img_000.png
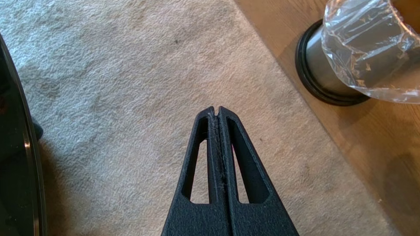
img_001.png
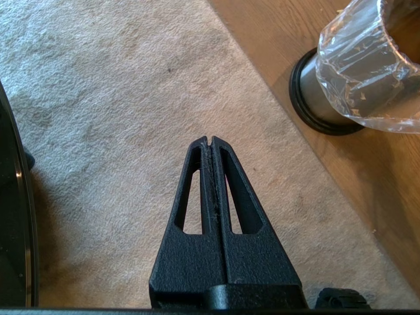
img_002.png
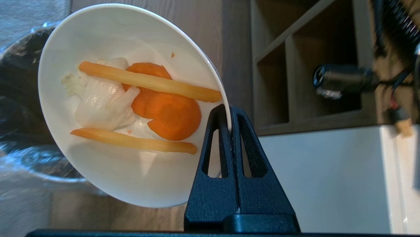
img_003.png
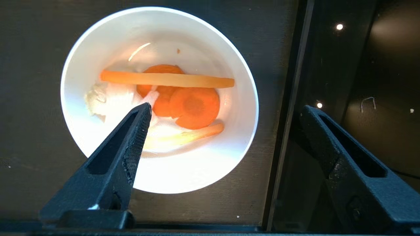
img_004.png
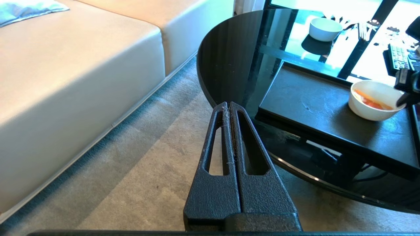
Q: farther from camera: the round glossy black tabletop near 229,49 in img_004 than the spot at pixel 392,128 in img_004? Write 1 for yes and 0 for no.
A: 1
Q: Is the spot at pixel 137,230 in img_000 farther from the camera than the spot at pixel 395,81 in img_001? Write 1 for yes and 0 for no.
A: 1
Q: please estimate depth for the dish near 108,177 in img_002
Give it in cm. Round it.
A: 14
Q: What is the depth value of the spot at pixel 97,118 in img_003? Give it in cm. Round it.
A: 16
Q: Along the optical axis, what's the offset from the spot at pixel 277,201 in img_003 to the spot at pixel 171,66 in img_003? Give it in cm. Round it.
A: -4
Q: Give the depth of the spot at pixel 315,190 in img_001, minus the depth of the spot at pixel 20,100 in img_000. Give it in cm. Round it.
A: 47
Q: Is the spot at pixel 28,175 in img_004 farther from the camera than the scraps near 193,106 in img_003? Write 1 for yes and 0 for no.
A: 1
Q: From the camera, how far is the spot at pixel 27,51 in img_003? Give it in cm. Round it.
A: 16
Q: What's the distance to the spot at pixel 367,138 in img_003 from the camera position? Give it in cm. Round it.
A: 18
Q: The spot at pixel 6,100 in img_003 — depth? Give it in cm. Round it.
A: 17
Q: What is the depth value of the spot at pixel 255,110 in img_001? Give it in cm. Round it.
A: 72
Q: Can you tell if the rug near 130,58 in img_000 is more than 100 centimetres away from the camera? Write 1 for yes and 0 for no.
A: 0
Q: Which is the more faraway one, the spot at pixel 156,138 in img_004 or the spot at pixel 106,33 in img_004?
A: spot at pixel 156,138 in img_004
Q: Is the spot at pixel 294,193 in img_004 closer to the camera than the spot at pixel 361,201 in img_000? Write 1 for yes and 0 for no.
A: 0
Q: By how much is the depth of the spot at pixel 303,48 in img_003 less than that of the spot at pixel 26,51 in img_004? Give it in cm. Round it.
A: 53
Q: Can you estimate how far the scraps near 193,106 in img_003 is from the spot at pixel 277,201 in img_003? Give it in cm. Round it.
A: 12
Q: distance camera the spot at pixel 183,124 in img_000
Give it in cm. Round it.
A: 69
